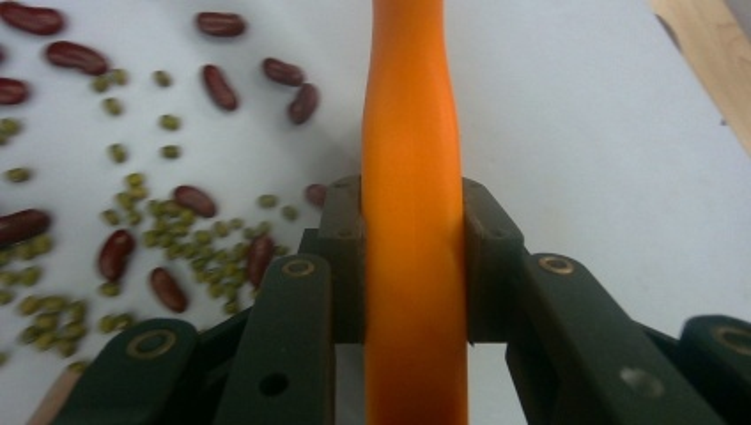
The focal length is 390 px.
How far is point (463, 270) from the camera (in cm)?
7.4
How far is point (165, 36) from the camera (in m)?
0.123
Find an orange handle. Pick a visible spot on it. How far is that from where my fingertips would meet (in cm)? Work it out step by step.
Where the fingertips would meet: pixel (405, 234), depth ≈ 11.2 cm
Orange handle: pixel (415, 316), depth ≈ 7.0 cm
Forward = object depth − fingertip depth = 7.0 − 11.2 = -4.2 cm
Right of the fingertips ≈ -0.1 cm
Down from the fingertips ≈ 1.2 cm
Total distance = √(forward² + right² + down²) = √((-4.2)² + (-0.1)² + 1.2²) = 4.4 cm
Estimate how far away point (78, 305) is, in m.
0.108
